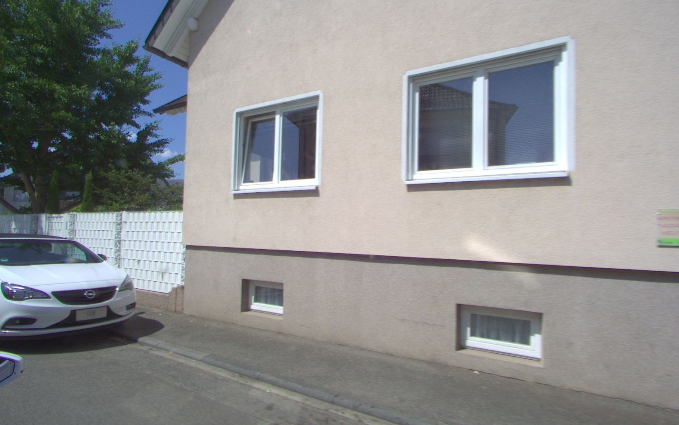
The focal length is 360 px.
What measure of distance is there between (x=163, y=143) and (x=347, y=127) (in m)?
15.1

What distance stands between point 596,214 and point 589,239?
24 centimetres

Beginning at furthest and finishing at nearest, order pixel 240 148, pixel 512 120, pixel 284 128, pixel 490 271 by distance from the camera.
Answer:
1. pixel 240 148
2. pixel 284 128
3. pixel 512 120
4. pixel 490 271

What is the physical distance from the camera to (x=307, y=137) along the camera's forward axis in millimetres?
9628

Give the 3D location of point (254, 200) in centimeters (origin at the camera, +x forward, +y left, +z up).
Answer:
(606, 141, 19)

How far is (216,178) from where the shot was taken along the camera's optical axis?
659 cm

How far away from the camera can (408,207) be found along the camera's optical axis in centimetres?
463

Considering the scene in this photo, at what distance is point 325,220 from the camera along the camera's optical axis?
208 inches

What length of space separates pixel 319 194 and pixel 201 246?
275cm

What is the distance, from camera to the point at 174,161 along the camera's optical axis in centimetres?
1997

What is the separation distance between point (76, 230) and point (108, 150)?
13.2 ft

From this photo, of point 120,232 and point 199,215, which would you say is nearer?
point 199,215

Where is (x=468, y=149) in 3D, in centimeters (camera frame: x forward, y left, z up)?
(464, -165, 77)

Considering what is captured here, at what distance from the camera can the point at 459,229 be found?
428 cm

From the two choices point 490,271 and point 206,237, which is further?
point 206,237

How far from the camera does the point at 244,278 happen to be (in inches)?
241

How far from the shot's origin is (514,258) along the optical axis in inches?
155

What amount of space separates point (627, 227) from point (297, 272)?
160 inches

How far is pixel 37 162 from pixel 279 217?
13.4 meters

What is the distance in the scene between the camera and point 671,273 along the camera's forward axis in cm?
326

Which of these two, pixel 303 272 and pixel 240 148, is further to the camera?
pixel 240 148

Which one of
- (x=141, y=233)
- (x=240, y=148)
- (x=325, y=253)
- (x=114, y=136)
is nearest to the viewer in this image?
(x=325, y=253)

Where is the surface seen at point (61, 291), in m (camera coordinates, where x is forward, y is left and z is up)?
(4.86, 3.67, -1.00)
